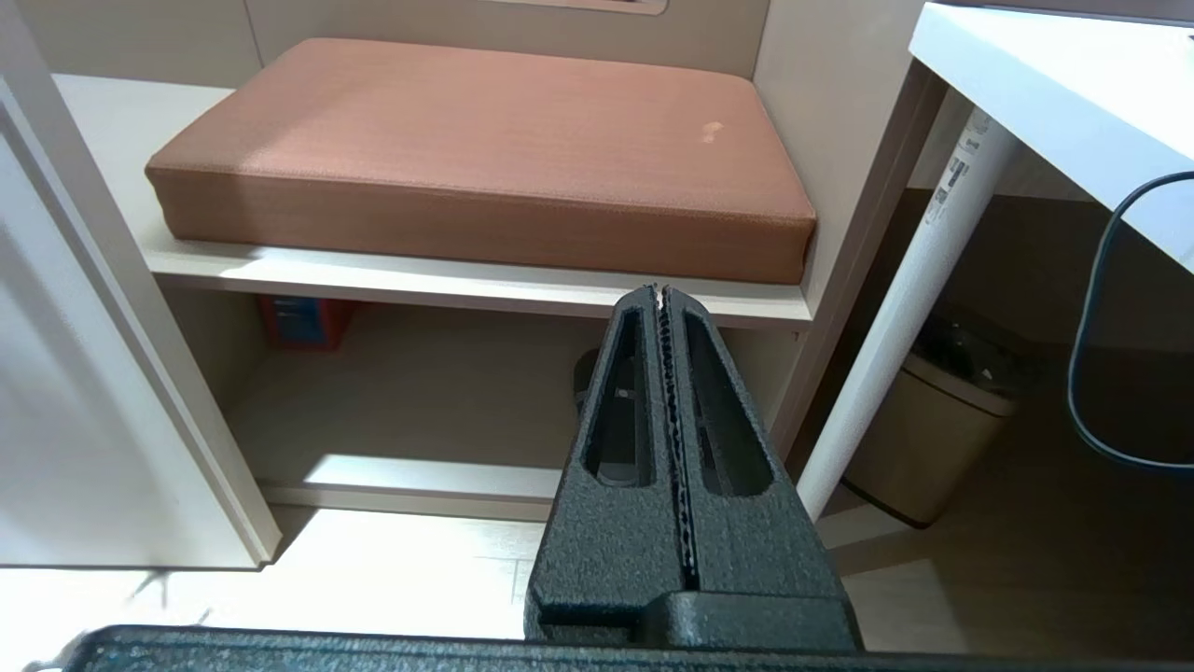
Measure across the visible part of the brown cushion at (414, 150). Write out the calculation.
True size ≈ 65.9 cm
Edges: (181, 132), (799, 180)
Apparent size = √((799 - 181)² + (180 - 132)²) = 620 px
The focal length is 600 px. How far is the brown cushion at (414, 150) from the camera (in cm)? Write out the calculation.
Depth = focal length · true size / apparent size = 600 · 65.9 / 620 = 63.8 cm
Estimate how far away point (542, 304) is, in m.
0.62
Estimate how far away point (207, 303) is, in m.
0.83
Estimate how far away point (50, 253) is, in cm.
48.0
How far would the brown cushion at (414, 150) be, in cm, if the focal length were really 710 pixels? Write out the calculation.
Depth = focal length · true size / apparent size = 710 · 65.9 / 620 = 75.5 cm
